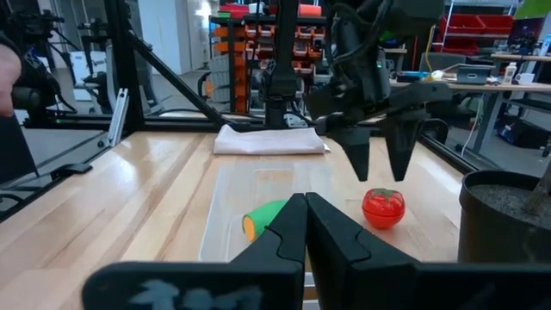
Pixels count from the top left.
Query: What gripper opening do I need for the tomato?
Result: Roughly 5.3 cm
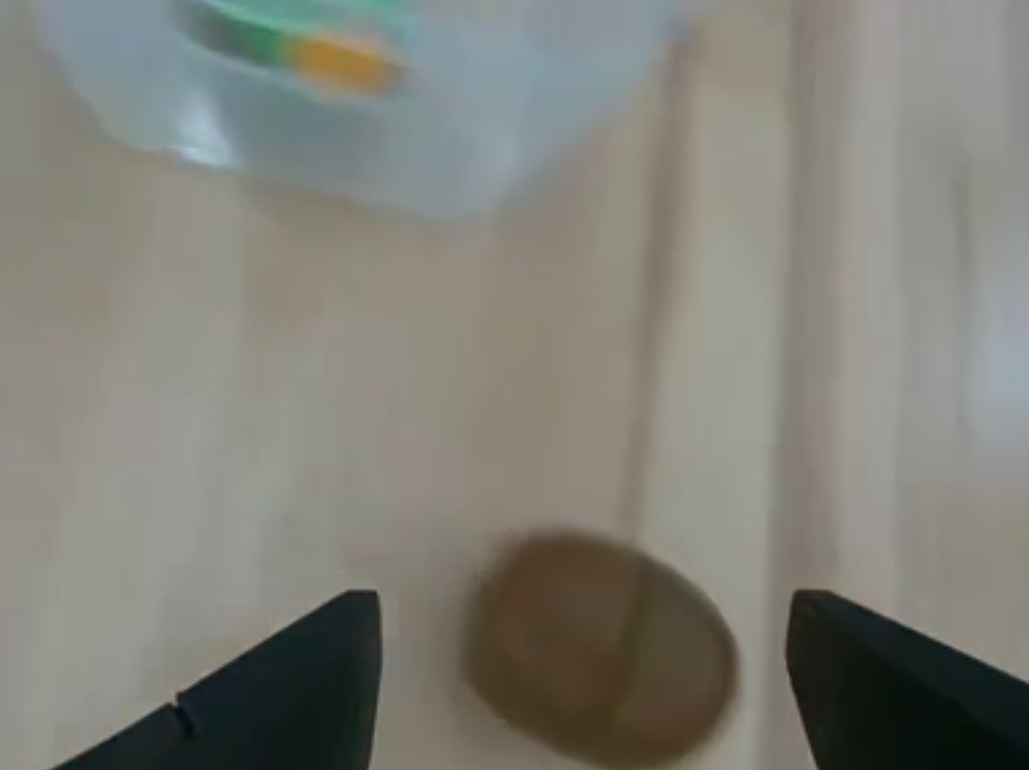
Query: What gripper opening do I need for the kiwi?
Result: Roughly 6.8 cm
